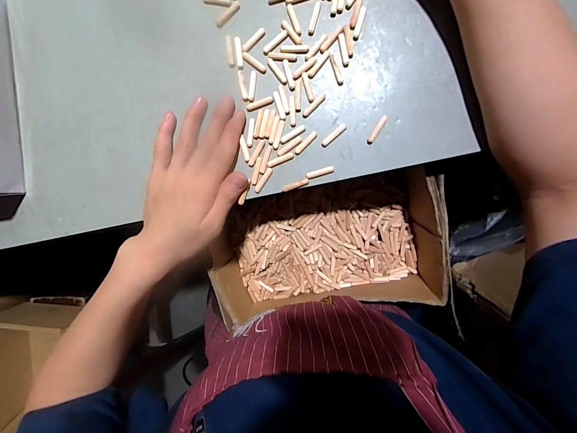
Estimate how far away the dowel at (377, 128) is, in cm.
29.3
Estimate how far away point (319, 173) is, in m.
0.300
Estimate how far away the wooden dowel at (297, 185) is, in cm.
30.8
